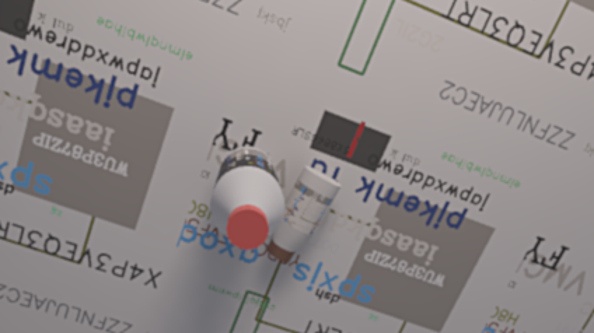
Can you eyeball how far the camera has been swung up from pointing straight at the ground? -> 12 deg
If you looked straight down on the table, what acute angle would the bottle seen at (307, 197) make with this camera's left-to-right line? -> 61 deg
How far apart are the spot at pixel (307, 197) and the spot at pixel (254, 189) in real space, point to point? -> 0.127 meters
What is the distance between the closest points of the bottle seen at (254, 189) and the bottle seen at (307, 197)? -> 0.016 meters
